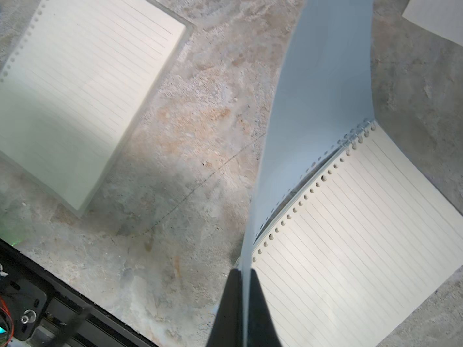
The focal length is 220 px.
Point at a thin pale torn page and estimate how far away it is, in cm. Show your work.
Pixel: (87, 60)
Endpoints: (15, 49), (134, 116)
Size in pixels = sqrt((134 - 15)**2 + (116 - 49)**2) = 137 px
Actual size ~ 18.1 cm
Distance from the camera = focal length * actual size / size in pixels = 220 * 18.1 / 137 = 29.1 cm
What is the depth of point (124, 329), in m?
0.276
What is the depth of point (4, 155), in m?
0.289
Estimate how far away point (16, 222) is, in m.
0.288
